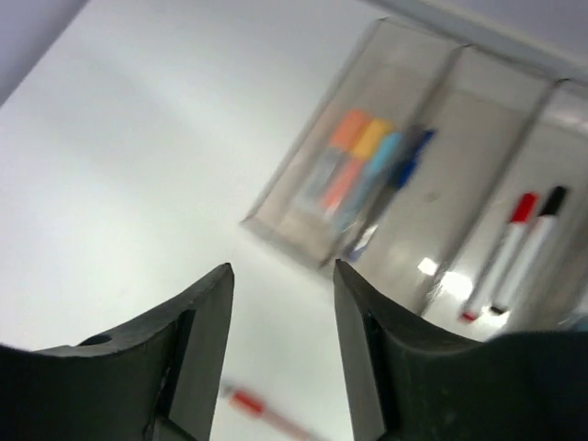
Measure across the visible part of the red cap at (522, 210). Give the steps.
Real size ≈ 2.8 cm
Endpoints: (517, 222), (531, 193)
Size in the image = √((531 − 517)² + (222 − 193)²) = 32 px
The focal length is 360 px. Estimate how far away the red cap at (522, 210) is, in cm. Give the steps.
Depth = focal length × real size ÷ size in the image = 360 × 2.8 ÷ 32 = 31.5 cm
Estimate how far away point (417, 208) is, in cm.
33.5
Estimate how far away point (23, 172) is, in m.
0.48
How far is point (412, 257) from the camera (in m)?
0.33
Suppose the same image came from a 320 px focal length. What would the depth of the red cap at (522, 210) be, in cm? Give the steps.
Depth = focal length × real size ÷ size in the image = 320 × 2.8 ÷ 32 = 28.0 cm
